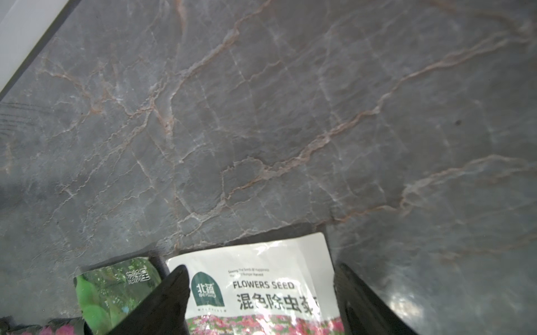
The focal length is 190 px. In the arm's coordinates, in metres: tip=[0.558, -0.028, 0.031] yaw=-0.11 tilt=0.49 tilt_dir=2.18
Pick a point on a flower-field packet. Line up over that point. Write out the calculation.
Flower-field packet: at (261, 287)
Going straight down, the gripper lands at: (272, 257)
Offset right in the picture ≈ -0.007 m
Offset up in the picture ≈ -0.020 m
Picture right, in the arm's axes = (cos(yaw), sin(yaw)) = (cos(-0.11), sin(-0.11)) = (0.994, -0.110)
Picture up, in the arm's axes = (-sin(yaw), cos(yaw)) = (0.110, 0.994)
Move = offset right * picture right + offset up * picture up = -0.007 * (0.994, -0.110) + (-0.020) * (0.110, 0.994) = (-0.009, -0.019) m
Goal = tip + move = (0.558, -0.028) + (-0.009, -0.019) = (0.549, -0.047) m
Length of the move = sqrt((-0.009)^2 + (-0.019)^2) = 0.021 m
Lined up before moving (within 0.02 m)? 0.021 >= 0.02, so no
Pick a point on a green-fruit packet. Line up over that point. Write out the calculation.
Green-fruit packet: at (112, 287)
Going straight down, the gripper lands at: (272, 257)
Offset right in the picture ≈ -0.149 m
Offset up in the picture ≈ -0.058 m
Picture right, in the arm's axes = (cos(yaw), sin(yaw)) = (cos(-0.11), sin(-0.11)) = (0.994, -0.110)
Picture up, in the arm's axes = (-sin(yaw), cos(yaw)) = (0.110, 0.994)
Move = offset right * picture right + offset up * picture up = -0.149 * (0.994, -0.110) + (-0.058) * (0.110, 0.994) = (-0.154, -0.041) m
Goal = tip + move = (0.558, -0.028) + (-0.154, -0.041) = (0.404, -0.069) m
Length of the move = sqrt((-0.154)^2 + (-0.041)^2) = 0.159 m
Lined up before moving (within 0.02 m)? 0.159 >= 0.02, so no
